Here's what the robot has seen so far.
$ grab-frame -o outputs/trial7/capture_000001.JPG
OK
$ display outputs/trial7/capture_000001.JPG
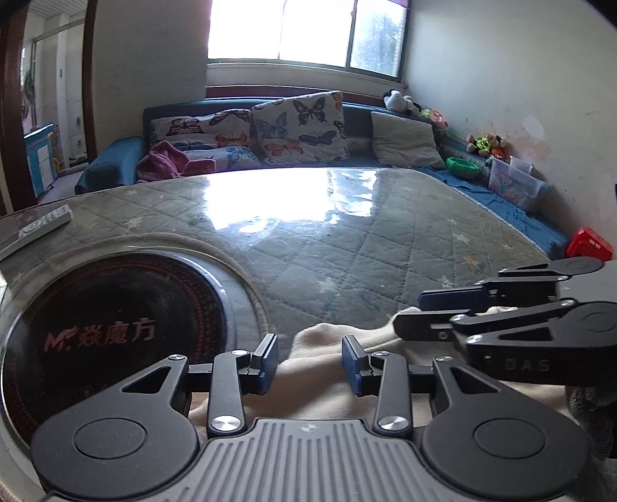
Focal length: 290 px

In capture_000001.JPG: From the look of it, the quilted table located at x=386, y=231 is 0.35 m from the camera.
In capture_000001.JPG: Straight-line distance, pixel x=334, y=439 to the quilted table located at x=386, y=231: 0.32 m.
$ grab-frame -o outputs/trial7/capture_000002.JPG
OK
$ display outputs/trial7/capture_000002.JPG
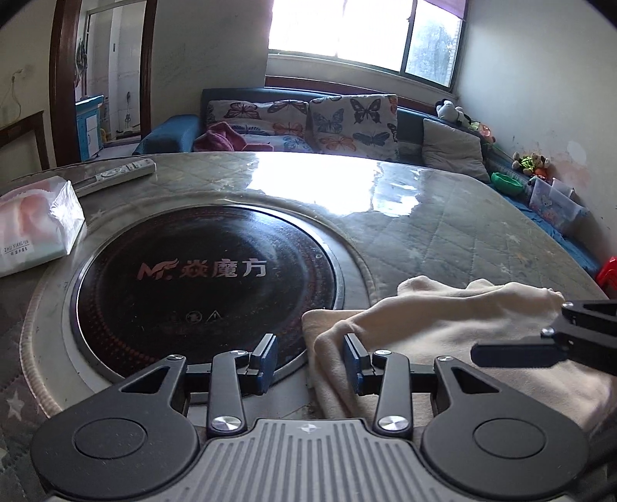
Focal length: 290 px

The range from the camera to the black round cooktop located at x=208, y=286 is 0.22 m.
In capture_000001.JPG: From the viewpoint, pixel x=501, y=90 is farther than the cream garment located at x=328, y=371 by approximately 1.40 m.
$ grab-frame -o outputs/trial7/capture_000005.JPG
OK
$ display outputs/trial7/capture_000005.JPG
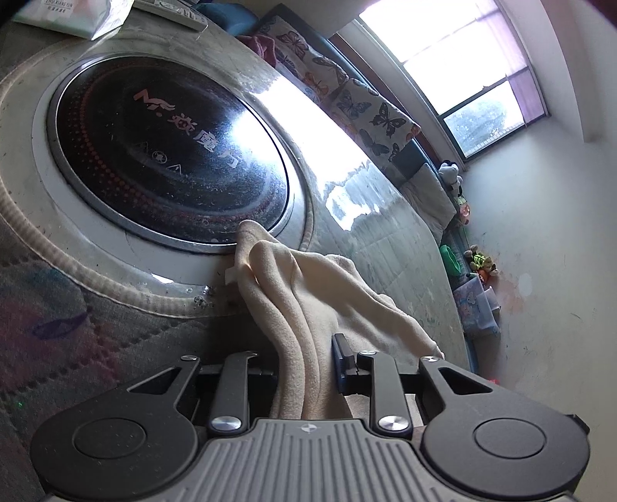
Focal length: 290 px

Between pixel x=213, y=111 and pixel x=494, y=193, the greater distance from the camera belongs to pixel x=494, y=193.
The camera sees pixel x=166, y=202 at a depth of 0.16 m.
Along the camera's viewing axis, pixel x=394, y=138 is 1.73 m out.
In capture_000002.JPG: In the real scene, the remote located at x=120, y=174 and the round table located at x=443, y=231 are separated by 0.46 m, point to point.
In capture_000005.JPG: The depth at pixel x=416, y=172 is 2.01 m.
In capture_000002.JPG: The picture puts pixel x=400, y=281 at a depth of 0.25 m.
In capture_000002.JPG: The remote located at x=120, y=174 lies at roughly 0.34 m from the camera.
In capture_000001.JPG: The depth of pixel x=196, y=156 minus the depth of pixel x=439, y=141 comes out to -0.77 m.
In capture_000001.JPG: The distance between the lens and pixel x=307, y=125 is 1.63 m.
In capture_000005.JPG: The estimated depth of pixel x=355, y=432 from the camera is 0.06 m.
